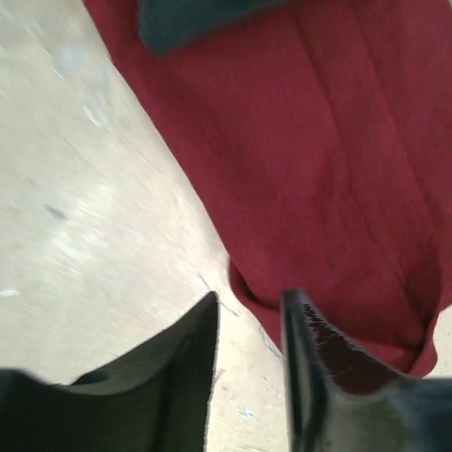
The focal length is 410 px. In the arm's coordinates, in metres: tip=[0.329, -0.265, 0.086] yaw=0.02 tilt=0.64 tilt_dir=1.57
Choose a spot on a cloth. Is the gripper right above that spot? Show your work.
Cloth: pixel (328, 113)
Where the gripper would land: (258, 258)
Offset right in the picture ≈ 0.033 m
Offset up in the picture ≈ 0.071 m
Picture right, in the arm's axes = (cos(yaw), sin(yaw)) = (cos(0.02), sin(0.02)) = (1.000, 0.020)
Picture up, in the arm's axes = (-sin(yaw), cos(yaw)) = (-0.020, 1.000)
Move = offset right × picture right + offset up × picture up = 0.033 × (1.000, 0.020) + 0.071 × (-0.020, 1.000) = (0.032, 0.072) m
Target = tip + move = (0.329, -0.265) + (0.032, 0.072) = (0.361, -0.193) m
Length of the move = √(0.032² + 0.072²) = 0.079 m
Lined up (within 0.02 m)? 0.079 ≥ 0.02, so no
